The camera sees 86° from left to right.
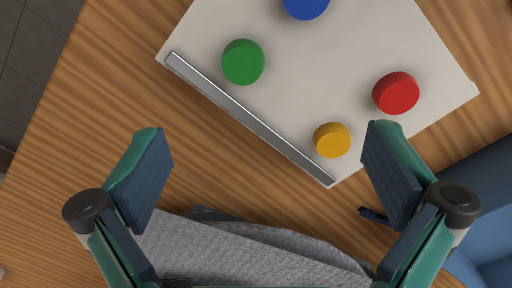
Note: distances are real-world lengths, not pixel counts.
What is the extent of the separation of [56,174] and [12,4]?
918 millimetres

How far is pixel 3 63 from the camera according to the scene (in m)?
1.137

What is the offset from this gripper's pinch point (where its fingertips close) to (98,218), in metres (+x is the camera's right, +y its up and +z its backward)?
(-0.057, -0.025, 0.045)

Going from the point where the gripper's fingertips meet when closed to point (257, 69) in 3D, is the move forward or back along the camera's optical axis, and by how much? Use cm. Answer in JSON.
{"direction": "forward", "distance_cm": 14.9}

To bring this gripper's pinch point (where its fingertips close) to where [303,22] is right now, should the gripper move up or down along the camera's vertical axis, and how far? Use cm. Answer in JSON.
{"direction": "up", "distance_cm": 12.1}

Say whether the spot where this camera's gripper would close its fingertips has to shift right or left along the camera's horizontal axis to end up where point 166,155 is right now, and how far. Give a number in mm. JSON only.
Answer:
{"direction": "left", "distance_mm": 48}

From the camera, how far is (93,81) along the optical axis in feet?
1.258

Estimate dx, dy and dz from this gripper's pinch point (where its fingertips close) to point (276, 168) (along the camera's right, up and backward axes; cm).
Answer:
(3.1, -4.3, -33.4)

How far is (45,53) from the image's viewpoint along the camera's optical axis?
1105 mm

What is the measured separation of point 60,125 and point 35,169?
131 millimetres

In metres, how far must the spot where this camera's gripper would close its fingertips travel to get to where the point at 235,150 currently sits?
0.316

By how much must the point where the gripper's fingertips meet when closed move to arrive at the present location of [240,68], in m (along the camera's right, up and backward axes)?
(-0.020, 0.078, -0.149)

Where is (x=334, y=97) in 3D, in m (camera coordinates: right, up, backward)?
(0.092, 0.055, -0.322)

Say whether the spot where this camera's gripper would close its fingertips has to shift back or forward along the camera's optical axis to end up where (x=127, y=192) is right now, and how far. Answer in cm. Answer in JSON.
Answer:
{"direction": "back", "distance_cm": 3.7}

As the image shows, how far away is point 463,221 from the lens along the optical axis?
3.27 inches

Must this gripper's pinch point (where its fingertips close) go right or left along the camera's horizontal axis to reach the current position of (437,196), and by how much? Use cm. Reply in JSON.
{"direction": "right", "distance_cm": 5.3}

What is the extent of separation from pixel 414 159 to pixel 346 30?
21.4 centimetres

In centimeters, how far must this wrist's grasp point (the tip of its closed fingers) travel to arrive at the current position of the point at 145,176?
5.7

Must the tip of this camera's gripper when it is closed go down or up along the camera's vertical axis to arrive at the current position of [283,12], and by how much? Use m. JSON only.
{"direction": "up", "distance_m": 0.128}

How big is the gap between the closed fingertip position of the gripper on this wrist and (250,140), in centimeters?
30.0
